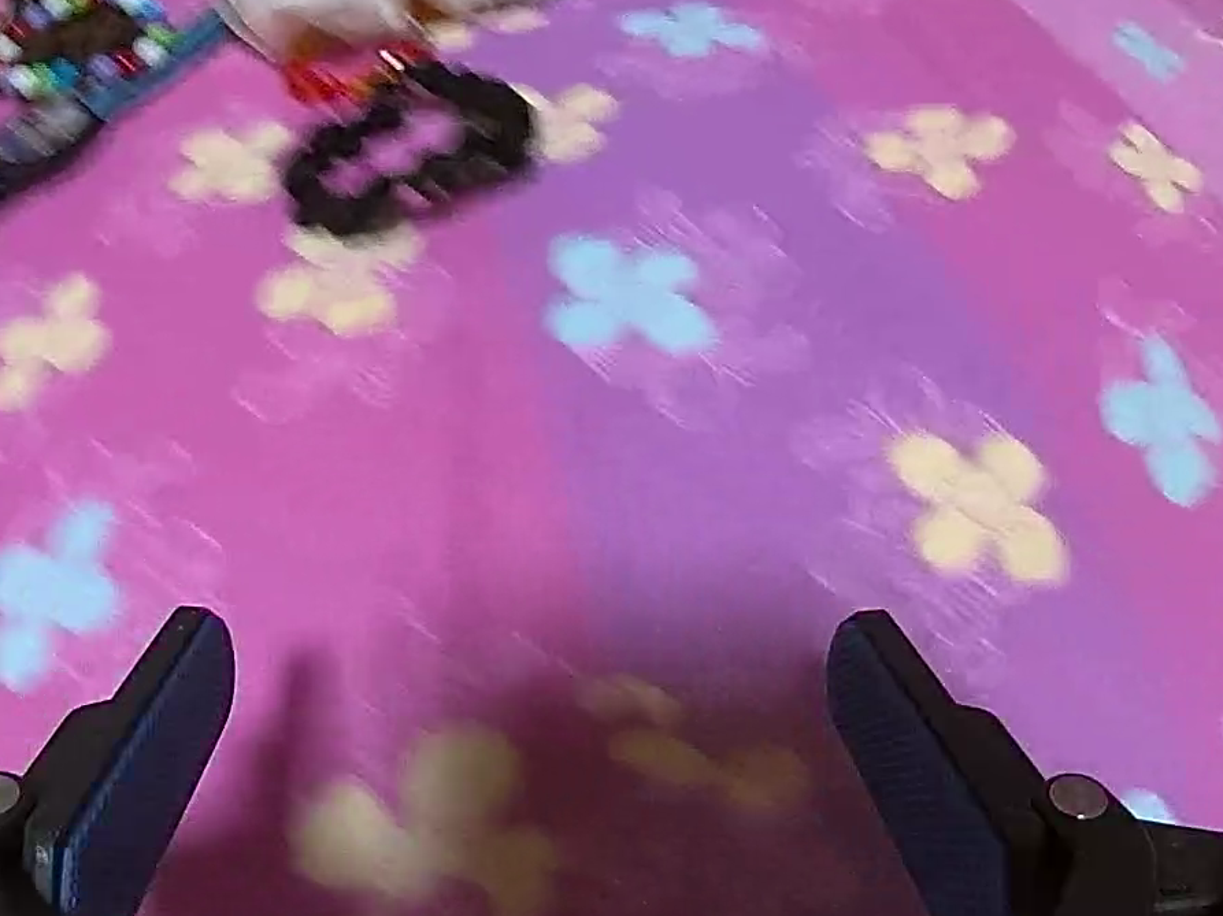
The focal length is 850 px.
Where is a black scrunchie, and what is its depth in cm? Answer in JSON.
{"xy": [495, 143], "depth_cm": 21.5}
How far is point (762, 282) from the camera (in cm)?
19.3
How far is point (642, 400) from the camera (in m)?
0.177
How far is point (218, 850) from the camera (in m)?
0.128
